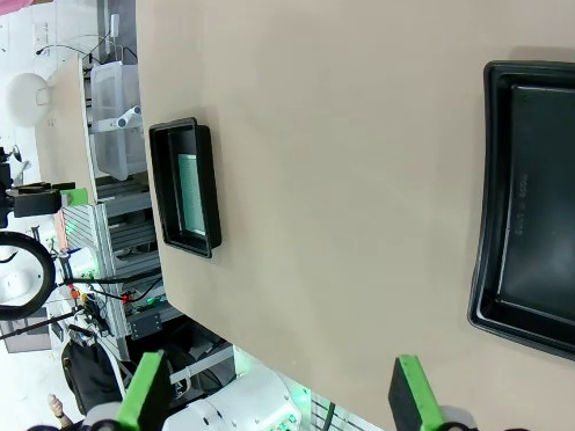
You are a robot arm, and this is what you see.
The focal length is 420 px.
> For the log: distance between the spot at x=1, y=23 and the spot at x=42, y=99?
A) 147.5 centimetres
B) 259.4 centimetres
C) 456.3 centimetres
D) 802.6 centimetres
A) 147.5 centimetres
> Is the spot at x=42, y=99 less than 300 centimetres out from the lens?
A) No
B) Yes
B) Yes
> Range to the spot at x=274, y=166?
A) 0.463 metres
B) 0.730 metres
A) 0.463 metres
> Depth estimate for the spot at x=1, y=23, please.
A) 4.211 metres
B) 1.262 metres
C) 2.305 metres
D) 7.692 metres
C) 2.305 metres
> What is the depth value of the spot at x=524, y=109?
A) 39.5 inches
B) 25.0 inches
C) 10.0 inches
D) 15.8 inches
C) 10.0 inches
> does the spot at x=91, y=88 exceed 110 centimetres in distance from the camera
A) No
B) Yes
B) Yes
